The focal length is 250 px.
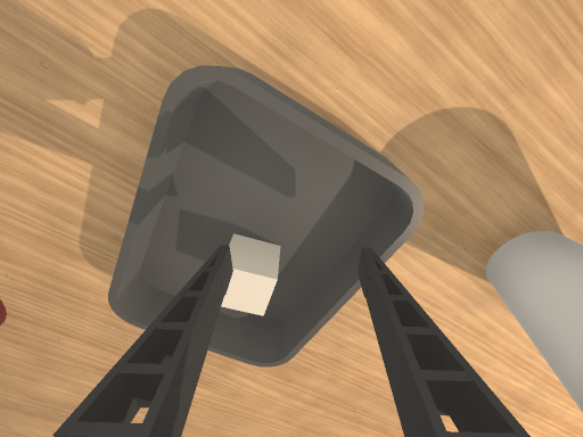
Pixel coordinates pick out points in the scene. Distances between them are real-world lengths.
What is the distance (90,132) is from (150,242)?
0.078 meters

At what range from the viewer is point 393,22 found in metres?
0.120

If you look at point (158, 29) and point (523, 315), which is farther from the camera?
point (523, 315)

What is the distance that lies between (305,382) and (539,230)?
25.2cm

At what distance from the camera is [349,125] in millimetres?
144

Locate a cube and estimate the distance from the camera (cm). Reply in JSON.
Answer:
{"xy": [252, 274], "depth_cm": 15.1}

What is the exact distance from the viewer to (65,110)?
0.468 feet

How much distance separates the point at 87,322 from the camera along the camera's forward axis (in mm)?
233

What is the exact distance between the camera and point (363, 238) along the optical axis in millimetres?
172

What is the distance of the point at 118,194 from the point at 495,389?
1.338ft

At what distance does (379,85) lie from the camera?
0.439 ft

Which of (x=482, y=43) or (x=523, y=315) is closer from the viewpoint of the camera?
(x=482, y=43)

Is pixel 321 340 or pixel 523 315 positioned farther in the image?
pixel 321 340

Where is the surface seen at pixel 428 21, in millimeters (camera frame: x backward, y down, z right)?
(-120, -93, 65)

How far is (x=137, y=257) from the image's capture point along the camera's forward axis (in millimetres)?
170

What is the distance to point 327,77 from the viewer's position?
13.2 centimetres

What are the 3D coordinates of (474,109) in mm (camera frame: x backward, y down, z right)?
(-139, -59, 100)

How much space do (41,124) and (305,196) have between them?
0.159 m

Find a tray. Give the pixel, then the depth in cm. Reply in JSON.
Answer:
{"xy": [262, 196], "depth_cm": 16.3}
